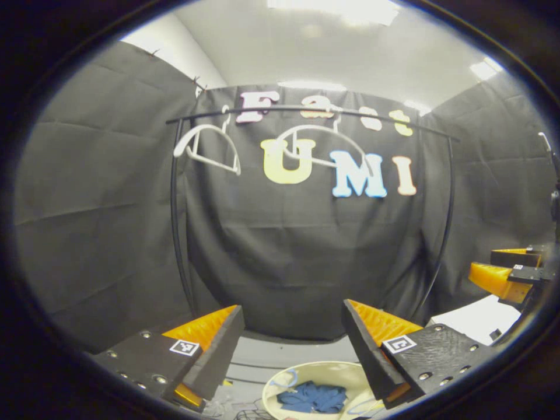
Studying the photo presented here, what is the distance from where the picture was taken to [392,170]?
3.371 ft

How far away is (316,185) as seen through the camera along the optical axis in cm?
102.3

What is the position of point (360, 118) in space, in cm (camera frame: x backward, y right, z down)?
(-107.3, 55.9, -73.1)

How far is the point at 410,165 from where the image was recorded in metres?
1.034

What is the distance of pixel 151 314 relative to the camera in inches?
22.99

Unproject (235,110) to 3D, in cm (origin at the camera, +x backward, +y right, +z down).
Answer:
(-42.1, -12.0, -30.0)

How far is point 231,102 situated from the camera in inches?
42.22

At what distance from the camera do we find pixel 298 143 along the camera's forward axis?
42.32 inches

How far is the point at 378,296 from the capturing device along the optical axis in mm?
1024

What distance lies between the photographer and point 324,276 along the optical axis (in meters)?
0.956

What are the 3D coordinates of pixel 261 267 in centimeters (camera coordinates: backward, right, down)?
(-96.3, -10.1, 35.3)

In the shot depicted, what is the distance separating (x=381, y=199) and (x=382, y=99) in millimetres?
985

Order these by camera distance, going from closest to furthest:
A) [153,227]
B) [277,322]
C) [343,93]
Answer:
[153,227] → [277,322] → [343,93]

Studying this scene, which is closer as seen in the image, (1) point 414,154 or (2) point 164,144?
(2) point 164,144

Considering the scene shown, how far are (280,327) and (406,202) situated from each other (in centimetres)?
120.7

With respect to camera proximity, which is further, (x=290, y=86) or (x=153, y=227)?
(x=290, y=86)

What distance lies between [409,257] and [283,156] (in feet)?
3.770

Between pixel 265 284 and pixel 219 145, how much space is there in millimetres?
977

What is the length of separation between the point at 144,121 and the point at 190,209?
0.643 m

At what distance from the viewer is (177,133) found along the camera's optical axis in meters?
0.450

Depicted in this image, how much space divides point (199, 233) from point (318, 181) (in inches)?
29.45

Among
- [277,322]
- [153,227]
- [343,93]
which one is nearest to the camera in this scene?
[153,227]

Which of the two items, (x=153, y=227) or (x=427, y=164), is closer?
(x=153, y=227)
